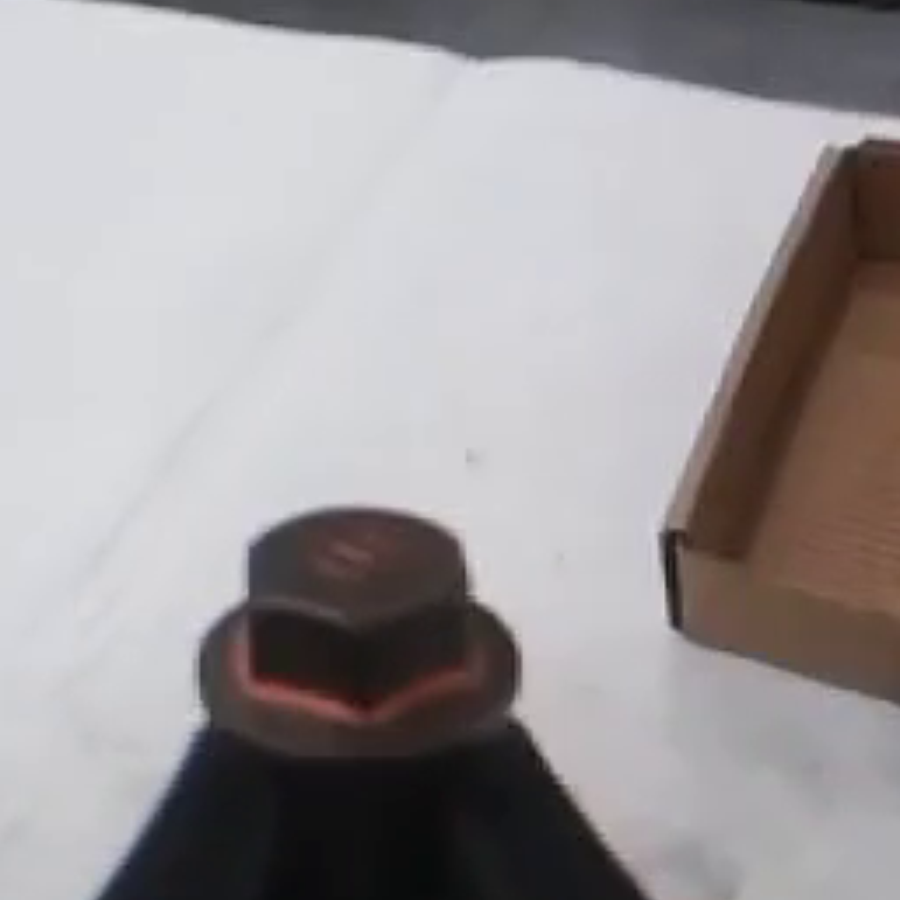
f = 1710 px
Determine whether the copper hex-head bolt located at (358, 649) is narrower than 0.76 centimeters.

no

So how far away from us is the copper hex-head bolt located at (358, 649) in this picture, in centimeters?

10.4 centimeters.

